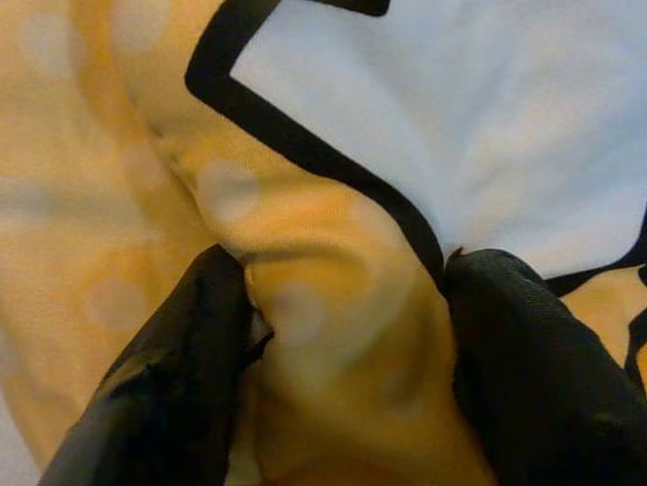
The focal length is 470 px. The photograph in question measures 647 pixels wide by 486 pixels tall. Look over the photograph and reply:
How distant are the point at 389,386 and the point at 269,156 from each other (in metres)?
0.043

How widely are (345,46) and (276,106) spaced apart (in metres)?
0.017

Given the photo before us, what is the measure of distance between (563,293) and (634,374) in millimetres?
24

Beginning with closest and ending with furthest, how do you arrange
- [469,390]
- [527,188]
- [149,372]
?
1. [149,372]
2. [469,390]
3. [527,188]

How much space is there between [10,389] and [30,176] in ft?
0.146

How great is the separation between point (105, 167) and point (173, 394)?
5.2 cm

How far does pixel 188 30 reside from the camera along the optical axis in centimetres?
7.2

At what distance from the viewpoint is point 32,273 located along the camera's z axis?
8.9 cm

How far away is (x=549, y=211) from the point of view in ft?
0.342

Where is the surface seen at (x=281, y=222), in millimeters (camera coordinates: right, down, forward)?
(-7, -3, 78)

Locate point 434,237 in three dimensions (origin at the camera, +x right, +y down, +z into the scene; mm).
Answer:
(21, -1, 92)

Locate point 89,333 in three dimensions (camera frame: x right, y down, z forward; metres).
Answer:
(-0.046, 0.018, 0.090)

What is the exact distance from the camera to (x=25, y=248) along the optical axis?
0.289ft

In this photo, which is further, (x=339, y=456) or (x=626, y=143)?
(x=626, y=143)

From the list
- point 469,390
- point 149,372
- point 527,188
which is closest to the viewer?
point 149,372

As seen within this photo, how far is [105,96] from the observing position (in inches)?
3.55

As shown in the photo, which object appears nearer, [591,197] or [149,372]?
[149,372]

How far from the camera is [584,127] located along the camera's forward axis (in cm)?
10.2

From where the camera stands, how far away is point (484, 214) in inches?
3.95

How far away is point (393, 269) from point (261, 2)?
0.158ft

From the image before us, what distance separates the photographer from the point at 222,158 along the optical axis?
3.03 inches

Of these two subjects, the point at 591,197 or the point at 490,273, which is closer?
the point at 490,273

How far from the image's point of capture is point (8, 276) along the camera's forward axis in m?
0.088
